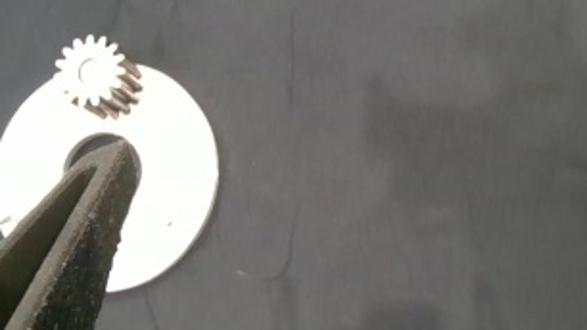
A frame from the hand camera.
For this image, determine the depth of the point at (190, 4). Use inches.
15.5 inches
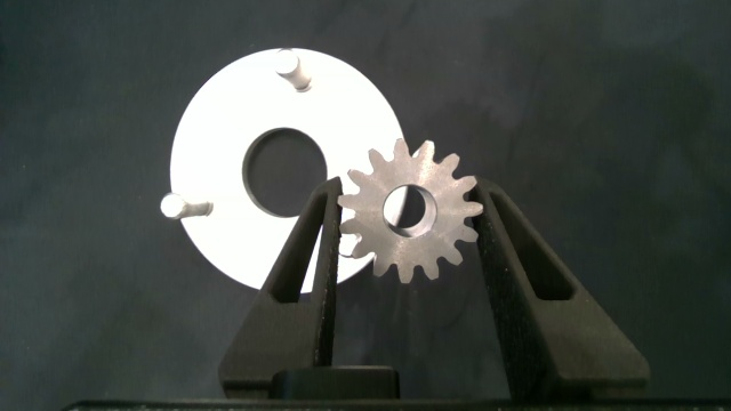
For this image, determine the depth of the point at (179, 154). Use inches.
8.5 inches
